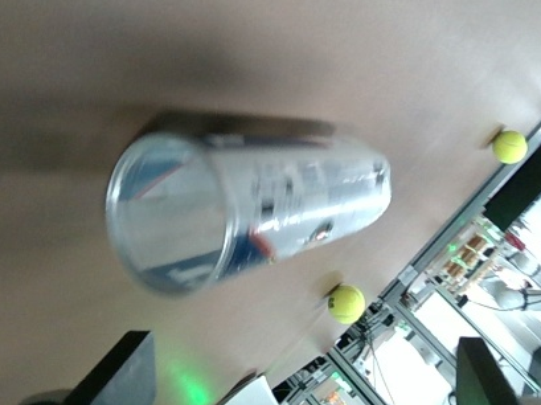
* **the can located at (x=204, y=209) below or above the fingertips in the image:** above
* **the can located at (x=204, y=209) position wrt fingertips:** left by 2 in; up by 1 in; forward by 3 in
